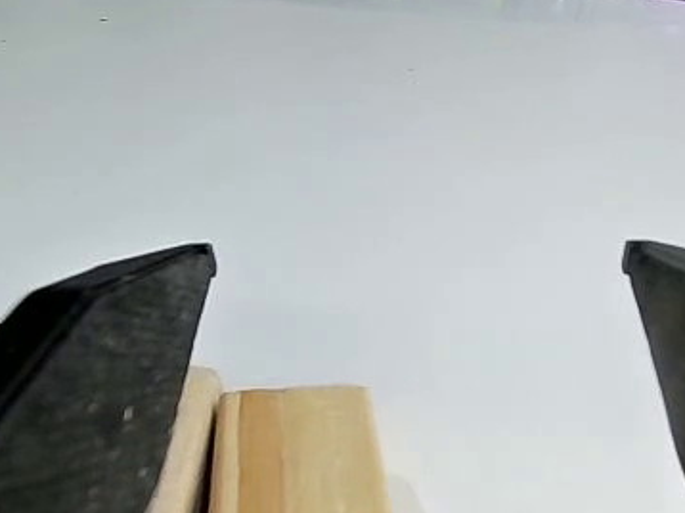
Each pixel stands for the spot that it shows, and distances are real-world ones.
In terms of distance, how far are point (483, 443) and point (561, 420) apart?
0.075 feet

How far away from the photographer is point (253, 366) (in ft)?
0.564

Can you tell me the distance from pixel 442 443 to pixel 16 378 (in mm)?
107

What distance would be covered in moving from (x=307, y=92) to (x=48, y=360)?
28.3 centimetres

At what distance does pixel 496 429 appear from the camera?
149 mm

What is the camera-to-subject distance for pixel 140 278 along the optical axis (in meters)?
0.084

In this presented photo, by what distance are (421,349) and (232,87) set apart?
22.2cm

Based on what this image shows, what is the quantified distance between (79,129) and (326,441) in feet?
0.753

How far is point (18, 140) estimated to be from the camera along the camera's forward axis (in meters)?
0.288

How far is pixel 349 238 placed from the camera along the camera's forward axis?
0.712ft

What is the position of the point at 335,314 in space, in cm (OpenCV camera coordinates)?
(-0.2, 1.8, 18.6)

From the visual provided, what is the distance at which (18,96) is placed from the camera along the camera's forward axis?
32.8cm

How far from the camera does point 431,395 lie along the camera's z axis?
159 mm

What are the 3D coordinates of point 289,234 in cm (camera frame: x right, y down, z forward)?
(-1.9, -0.8, 22.1)

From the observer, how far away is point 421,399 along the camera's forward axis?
0.521ft

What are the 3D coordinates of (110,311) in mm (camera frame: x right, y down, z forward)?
(-28, 6, 77)

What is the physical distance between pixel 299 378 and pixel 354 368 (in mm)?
15

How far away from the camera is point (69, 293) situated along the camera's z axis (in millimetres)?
76
